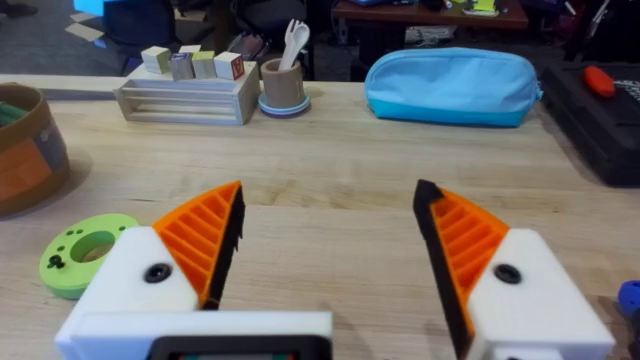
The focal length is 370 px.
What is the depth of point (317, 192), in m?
0.422
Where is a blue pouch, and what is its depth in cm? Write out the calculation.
Location: (454, 85)
Edge pixels: (365, 81), (539, 90)
Size in pixels = sqrt((539 - 365)^2 + (90 - 81)^2) = 174 px
Physical size ≈ 24.0 cm
Distance from the camera = focal length * physical size / size in pixels = 370 * 24.0 / 174 = 51.0 cm
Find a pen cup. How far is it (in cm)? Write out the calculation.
Location: (283, 81)
Edge pixels: (264, 86), (302, 80)
Size in pixels = sqrt((302 - 264)^2 + (86 - 80)^2) = 38 px
Physical size ≈ 5.5 cm
Distance from the camera = focal length * physical size / size in pixels = 370 * 5.5 / 38 = 53.6 cm
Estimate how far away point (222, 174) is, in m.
0.450
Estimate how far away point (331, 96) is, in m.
0.601
